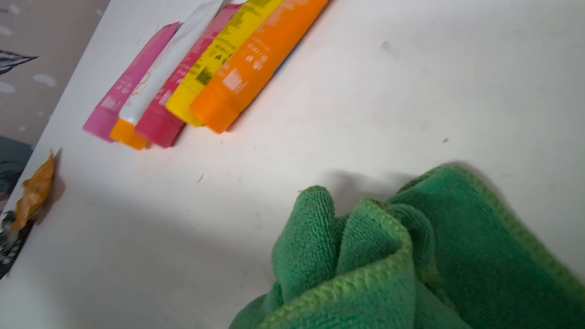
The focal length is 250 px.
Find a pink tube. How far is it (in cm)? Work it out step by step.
Location: (100, 122)
Edge pixels: (97, 136), (156, 32)
Size in pixels = sqrt((156 - 97)^2 + (136 - 32)^2) = 120 px
Actual size: about 10.9 cm
Distance = focal length * actual size / size in pixels = 250 * 10.9 / 120 = 22.7 cm
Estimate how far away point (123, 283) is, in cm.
18.1
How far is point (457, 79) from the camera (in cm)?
10.4
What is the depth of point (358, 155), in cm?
11.7
